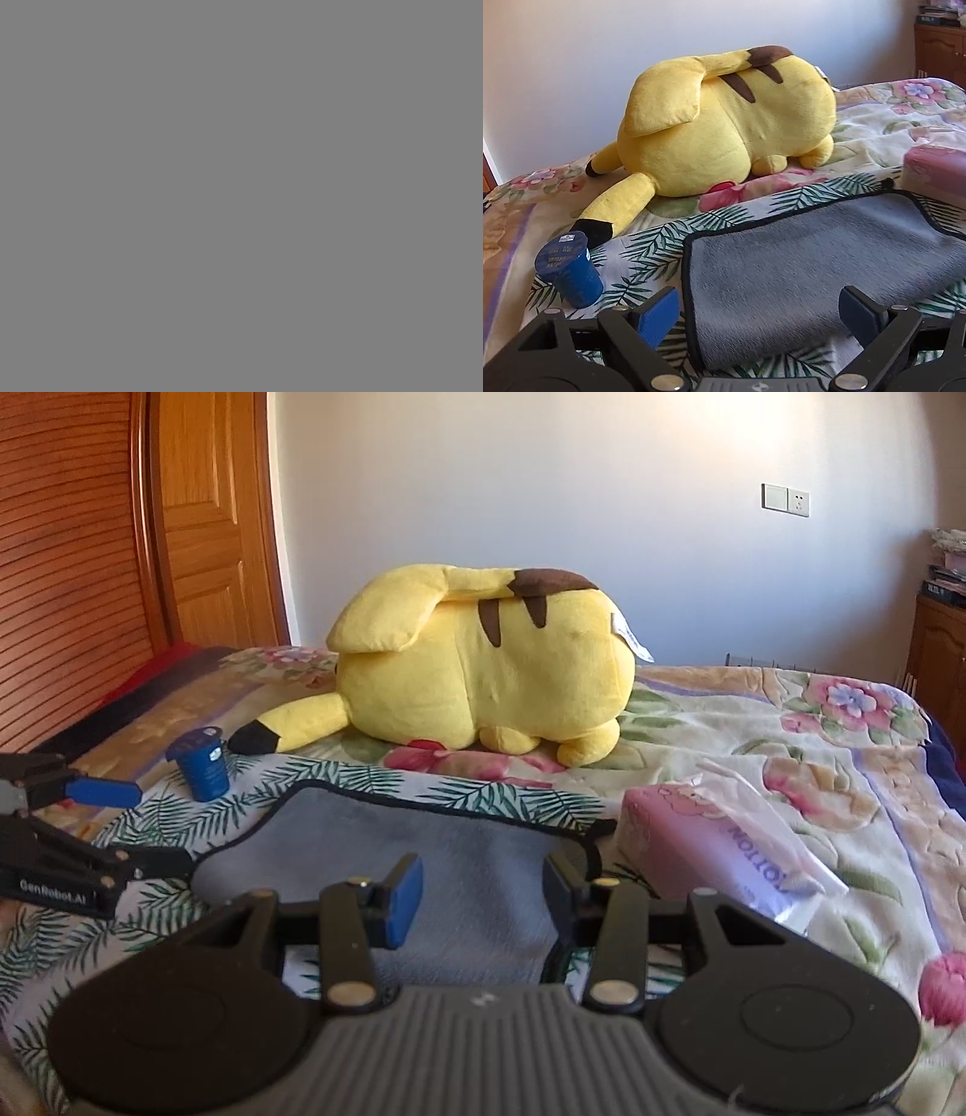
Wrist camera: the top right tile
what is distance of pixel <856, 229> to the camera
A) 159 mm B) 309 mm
B
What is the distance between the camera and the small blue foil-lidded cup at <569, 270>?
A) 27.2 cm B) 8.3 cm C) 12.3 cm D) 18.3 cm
A
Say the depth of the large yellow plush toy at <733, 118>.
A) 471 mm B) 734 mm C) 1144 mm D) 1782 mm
A
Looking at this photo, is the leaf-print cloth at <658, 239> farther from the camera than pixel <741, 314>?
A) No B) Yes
B
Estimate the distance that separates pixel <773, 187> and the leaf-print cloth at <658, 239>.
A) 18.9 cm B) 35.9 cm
A
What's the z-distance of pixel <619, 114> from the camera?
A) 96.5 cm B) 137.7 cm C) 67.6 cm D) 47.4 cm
B
